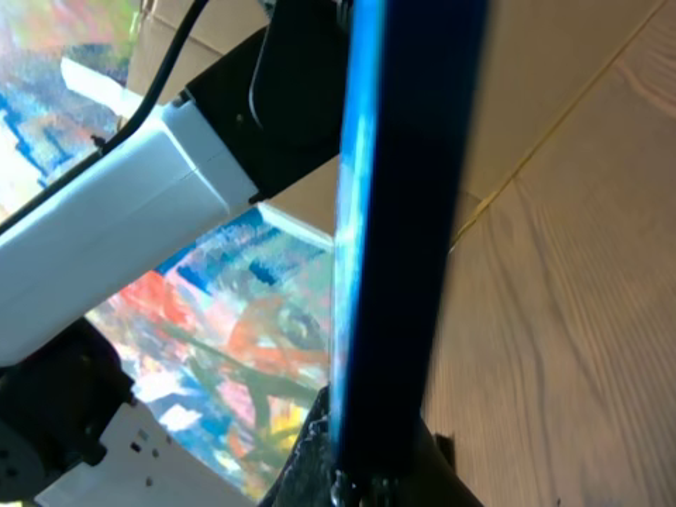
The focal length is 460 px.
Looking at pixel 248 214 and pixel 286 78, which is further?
pixel 248 214

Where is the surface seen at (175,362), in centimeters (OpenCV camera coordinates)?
(-40.6, 27.3, 115.3)

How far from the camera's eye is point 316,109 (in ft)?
0.58

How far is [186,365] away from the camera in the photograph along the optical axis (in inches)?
45.29

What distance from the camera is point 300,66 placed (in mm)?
170

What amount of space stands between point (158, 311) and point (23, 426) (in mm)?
850

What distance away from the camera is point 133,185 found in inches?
7.78

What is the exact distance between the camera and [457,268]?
0.74 m

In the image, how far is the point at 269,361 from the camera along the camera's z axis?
1.09 meters

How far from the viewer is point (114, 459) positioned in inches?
11.08

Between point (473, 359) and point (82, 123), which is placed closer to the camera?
point (473, 359)

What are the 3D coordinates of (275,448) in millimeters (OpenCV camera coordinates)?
(-177, 554, 1303)

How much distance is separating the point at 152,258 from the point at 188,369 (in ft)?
3.37

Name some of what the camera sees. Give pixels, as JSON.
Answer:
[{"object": "phone", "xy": [404, 211]}]

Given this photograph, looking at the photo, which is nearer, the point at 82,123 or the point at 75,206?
the point at 75,206

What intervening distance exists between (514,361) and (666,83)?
13.15 inches

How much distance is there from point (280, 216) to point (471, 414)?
1.611ft

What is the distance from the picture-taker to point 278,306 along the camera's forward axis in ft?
3.24
